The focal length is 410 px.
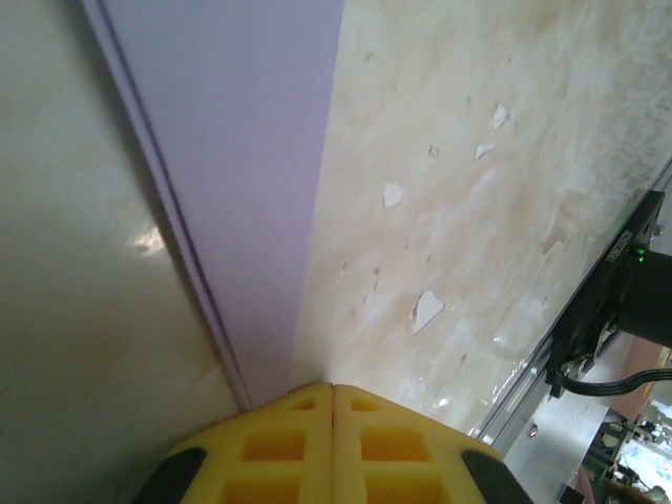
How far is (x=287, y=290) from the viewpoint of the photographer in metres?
0.07

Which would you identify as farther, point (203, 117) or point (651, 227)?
point (651, 227)

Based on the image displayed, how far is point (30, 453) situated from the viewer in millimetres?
52

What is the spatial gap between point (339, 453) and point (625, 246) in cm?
31.3

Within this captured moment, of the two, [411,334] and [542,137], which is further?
[542,137]

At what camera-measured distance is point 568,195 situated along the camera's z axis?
0.594 feet

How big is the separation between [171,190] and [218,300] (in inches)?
0.76

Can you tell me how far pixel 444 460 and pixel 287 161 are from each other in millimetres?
52

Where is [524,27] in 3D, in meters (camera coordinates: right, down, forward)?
(0.051, -0.060, 0.107)

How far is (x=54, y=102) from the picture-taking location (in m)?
0.04

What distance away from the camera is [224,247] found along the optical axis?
0.06 metres

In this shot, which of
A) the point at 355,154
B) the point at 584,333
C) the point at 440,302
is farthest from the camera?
the point at 584,333

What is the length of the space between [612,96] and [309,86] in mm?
179

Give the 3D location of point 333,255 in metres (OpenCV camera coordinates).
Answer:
(0.001, 0.000, 0.082)

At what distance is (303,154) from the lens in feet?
0.22

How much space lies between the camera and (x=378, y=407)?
0.08 meters

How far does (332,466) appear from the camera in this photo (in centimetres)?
6.1

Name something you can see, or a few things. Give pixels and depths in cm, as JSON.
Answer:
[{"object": "paper", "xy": [247, 158], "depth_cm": 6.1}]
